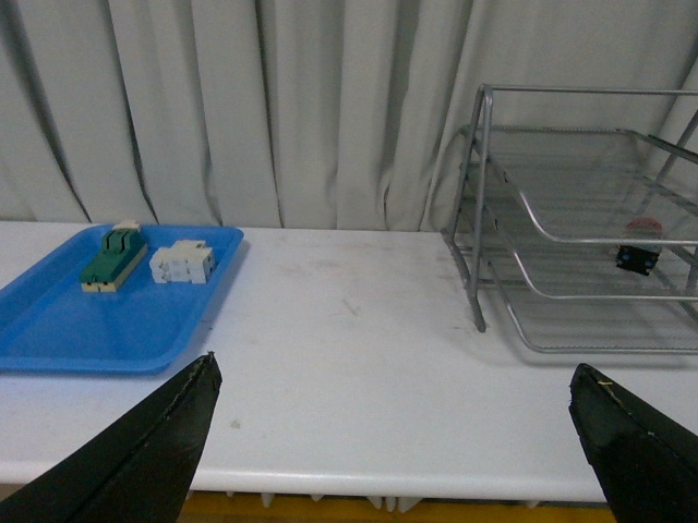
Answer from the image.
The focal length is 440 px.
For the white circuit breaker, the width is 3 in.
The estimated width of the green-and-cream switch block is 2 in.
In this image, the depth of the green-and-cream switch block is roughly 24 in.
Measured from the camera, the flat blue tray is 21 in away.
